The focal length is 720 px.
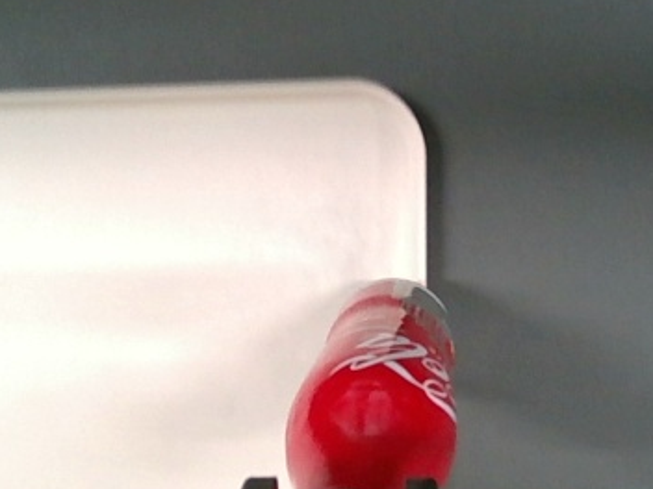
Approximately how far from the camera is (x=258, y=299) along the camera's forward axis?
36.3 cm

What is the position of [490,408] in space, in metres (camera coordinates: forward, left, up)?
(0.345, -0.081, -0.081)

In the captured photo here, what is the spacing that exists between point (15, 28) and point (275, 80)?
0.455ft

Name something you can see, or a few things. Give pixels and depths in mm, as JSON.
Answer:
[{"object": "bottle", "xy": [377, 401], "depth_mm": 180}]

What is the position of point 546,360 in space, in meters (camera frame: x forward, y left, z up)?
(0.337, -0.106, -0.056)

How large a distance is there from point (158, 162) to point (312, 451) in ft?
0.747

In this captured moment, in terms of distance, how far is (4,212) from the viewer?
15.28 inches

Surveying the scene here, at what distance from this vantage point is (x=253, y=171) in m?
0.357

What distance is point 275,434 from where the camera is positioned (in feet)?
1.209

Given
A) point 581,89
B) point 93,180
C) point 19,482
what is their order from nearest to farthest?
point 581,89 → point 93,180 → point 19,482

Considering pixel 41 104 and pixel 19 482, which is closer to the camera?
pixel 41 104

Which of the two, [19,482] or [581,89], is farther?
[19,482]

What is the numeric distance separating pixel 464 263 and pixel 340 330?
0.118 meters

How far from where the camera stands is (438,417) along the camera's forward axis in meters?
0.184

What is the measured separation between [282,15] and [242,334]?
0.519 ft

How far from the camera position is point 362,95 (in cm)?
34.2

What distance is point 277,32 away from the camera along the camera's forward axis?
13.77 inches

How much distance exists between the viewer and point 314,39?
34.6cm
